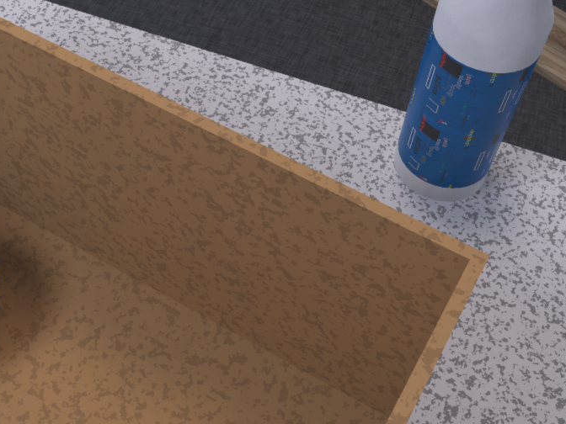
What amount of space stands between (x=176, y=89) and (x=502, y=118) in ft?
0.774

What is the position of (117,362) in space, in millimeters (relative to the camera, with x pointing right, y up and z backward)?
(-94, -85, -474)

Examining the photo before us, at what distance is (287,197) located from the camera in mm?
365

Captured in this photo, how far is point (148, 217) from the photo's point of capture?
0.442 meters

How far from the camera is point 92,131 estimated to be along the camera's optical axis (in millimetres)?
409

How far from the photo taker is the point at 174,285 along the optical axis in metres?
0.485

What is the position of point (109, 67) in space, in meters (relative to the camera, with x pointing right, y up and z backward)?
(-0.127, 0.106, -0.612)

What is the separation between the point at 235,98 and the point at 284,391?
230 millimetres

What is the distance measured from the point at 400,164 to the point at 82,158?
227mm

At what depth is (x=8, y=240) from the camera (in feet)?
1.691

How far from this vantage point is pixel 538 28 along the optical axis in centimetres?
45.1

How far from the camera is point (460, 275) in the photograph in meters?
0.342

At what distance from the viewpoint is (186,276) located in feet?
1.539

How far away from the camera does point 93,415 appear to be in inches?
17.90

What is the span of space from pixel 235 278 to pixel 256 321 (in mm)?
37

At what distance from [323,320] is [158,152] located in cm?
12.0

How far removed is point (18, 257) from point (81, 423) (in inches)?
4.58

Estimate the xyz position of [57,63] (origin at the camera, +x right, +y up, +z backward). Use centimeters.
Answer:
(-10.3, 6.8, -38.2)
